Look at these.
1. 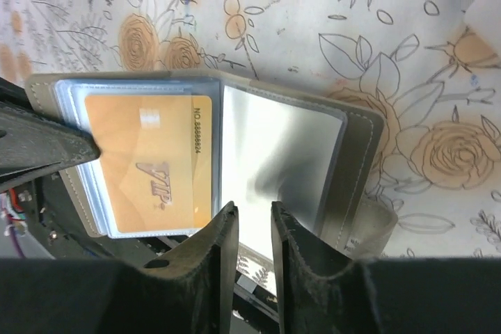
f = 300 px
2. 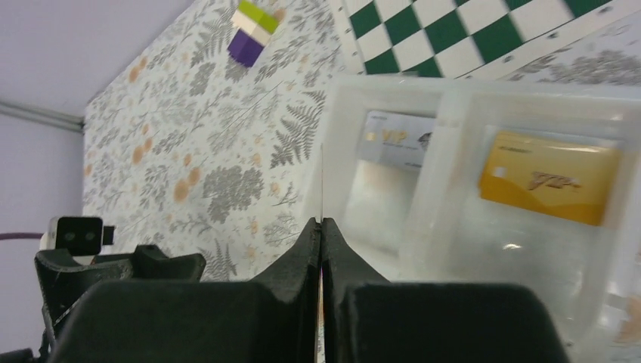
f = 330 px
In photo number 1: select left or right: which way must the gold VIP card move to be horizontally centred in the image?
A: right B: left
A
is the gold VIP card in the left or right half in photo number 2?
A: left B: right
B
